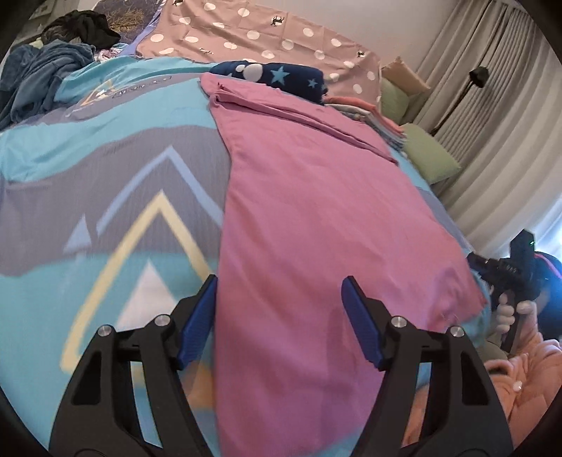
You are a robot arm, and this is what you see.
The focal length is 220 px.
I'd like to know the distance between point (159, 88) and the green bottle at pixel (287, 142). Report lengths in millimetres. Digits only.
No green bottle visible.

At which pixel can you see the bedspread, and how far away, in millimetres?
(105, 168), 152 mm

